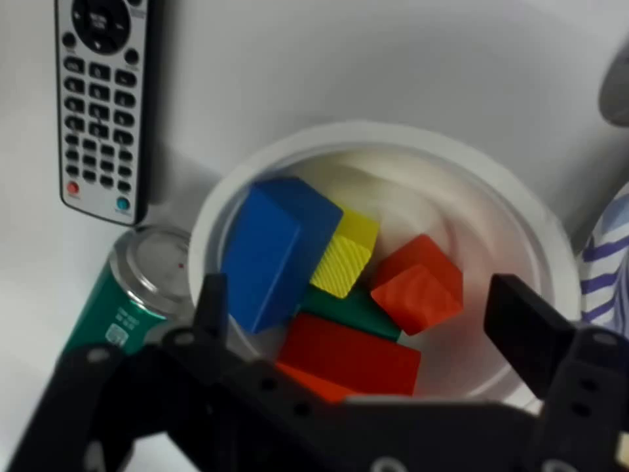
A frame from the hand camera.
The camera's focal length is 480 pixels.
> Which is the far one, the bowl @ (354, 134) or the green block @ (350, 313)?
the green block
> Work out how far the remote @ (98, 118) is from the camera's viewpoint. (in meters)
0.231 meters
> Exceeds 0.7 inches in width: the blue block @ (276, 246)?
yes
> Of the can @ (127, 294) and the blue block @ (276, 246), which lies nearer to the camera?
the blue block
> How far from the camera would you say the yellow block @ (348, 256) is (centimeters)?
20.6 centimeters
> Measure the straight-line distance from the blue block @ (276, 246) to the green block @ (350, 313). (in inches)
2.4 inches
